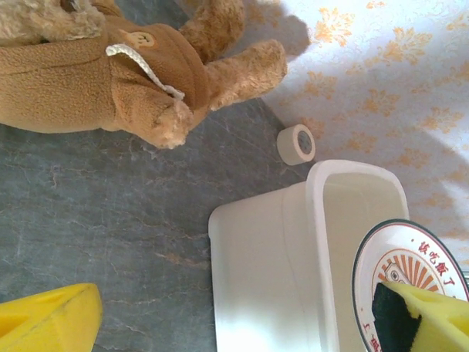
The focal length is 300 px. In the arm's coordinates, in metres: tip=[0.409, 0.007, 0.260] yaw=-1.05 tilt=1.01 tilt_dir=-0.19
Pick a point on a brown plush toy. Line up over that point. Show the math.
Brown plush toy: at (74, 67)
Going straight down, the gripper lands at: (37, 275)
Gap right in the picture ≈ -0.015 m, after correcting for the viewing angle (in raw pixels, the point is right of the landing spot)
Gap up in the picture ≈ 0.153 m
Picture right, in the arm's axes = (cos(yaw), sin(yaw)) = (cos(-1.05), sin(-1.05)) = (0.498, -0.867)
Picture up, in the arm's axes = (-sin(yaw), cos(yaw)) = (0.867, 0.498)
Move = gap right × picture right + gap up × picture up = -0.015 × (0.498, -0.867) + 0.153 × (0.867, 0.498) = (0.125, 0.089) m
New position = tip + move = (0.409, 0.007) + (0.125, 0.089) = (0.534, 0.096) m
Distance to move = √(0.125² + 0.089²) = 0.153 m
Lined up before the move (within 0.02 m)? 0.153 ≥ 0.02, so no
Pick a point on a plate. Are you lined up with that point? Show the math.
Plate: at (399, 251)
Going straight down, the gripper lands at: (37, 275)
Gap right in the picture ≈ 0.312 m
Gap up in the picture ≈ 0.020 m
Picture right, in the arm's axes = (cos(yaw), sin(yaw)) = (cos(-1.05), sin(-1.05)) = (0.498, -0.867)
Picture up, in the arm's axes = (-sin(yaw), cos(yaw)) = (0.867, 0.498)
Move = gap right × picture right + gap up × picture up = 0.312 × (0.498, -0.867) + 0.020 × (0.867, 0.498) = (0.173, -0.261) m
New position = tip + move = (0.409, 0.007) + (0.173, -0.261) = (0.582, -0.254) m
Distance to move = √(0.173² + (-0.261)²) = 0.313 m
Lined up (within 0.02 m)? 0.313 ≥ 0.02, so no
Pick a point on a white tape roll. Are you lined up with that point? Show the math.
White tape roll: at (295, 140)
Going straight down, the gripper lands at: (37, 275)
Gap right in the picture ≈ 0.340 m
Gap up in the picture ≈ 0.207 m
Picture right, in the arm's axes = (cos(yaw), sin(yaw)) = (cos(-1.05), sin(-1.05)) = (0.498, -0.867)
Picture up, in the arm's axes = (-sin(yaw), cos(yaw)) = (0.867, 0.498)
Move = gap right × picture right + gap up × picture up = 0.340 × (0.498, -0.867) + 0.207 × (0.867, 0.498) = (0.349, -0.192) m
New position = tip + move = (0.409, 0.007) + (0.349, -0.192) = (0.758, -0.185) m
Distance to move = √(0.349² + (-0.192)²) = 0.398 m
Lined up (within 0.02 m)? 0.398 ≥ 0.02, so no
